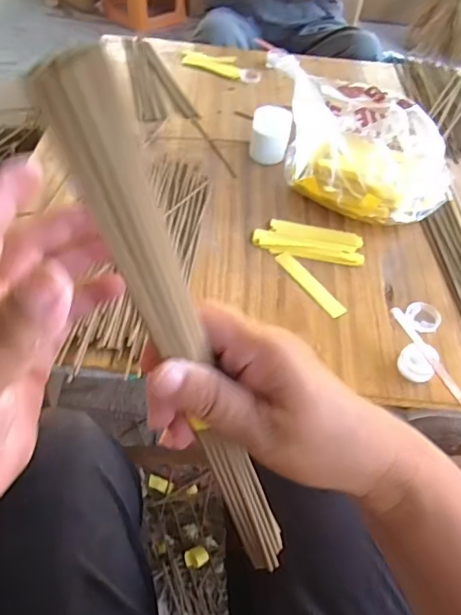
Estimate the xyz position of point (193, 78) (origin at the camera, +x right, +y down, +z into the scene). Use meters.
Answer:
(-0.067, -0.416, 0.893)

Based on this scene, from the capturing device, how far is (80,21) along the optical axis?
198.3 centimetres

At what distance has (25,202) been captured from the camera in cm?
21.4

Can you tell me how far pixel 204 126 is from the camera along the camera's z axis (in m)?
0.792

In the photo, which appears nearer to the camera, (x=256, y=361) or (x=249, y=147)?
(x=256, y=361)

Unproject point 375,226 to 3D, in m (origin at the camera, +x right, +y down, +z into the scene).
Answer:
(0.195, -0.110, 0.674)

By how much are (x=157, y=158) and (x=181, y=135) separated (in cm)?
7.8

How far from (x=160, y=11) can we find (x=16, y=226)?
81.99 inches

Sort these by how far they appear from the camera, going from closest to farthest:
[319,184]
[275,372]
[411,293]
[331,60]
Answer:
[275,372], [411,293], [319,184], [331,60]

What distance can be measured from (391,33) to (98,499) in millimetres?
2142

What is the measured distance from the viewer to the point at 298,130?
27.80 inches

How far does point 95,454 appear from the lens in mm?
443

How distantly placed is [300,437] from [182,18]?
2.181 meters

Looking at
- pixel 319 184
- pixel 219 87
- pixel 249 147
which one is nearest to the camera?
pixel 319 184

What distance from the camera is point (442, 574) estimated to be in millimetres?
237

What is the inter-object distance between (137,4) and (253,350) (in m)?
2.090

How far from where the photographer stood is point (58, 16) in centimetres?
196.4

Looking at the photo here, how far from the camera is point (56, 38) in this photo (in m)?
1.906

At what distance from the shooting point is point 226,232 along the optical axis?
0.644 m

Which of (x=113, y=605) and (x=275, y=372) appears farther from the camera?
(x=113, y=605)

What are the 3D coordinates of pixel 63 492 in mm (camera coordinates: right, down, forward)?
(-134, 148, 407)

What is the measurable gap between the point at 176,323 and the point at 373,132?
0.701 metres

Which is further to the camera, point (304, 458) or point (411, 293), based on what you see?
point (411, 293)
